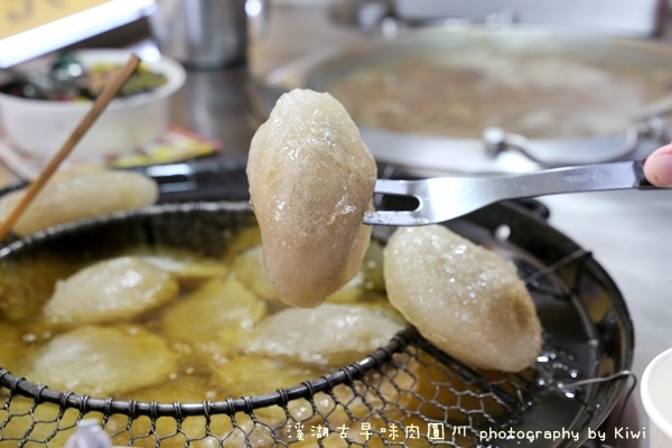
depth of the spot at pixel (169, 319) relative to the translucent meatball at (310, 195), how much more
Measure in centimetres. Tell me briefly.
11.0 centimetres more distance.
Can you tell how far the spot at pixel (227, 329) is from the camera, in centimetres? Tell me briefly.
54.7 centimetres, roughly.
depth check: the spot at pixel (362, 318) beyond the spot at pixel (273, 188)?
yes
